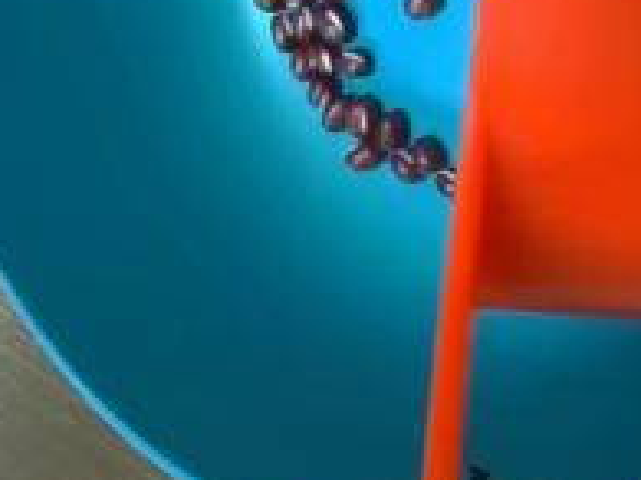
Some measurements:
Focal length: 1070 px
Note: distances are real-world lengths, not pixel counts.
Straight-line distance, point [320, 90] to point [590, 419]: 9.1 cm.
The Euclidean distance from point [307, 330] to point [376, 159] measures 3.6 cm.
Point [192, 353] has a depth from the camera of 18.6 cm.
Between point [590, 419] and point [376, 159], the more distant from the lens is point [376, 159].
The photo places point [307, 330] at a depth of 19.2 cm.
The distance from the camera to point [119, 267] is 19.4 cm.
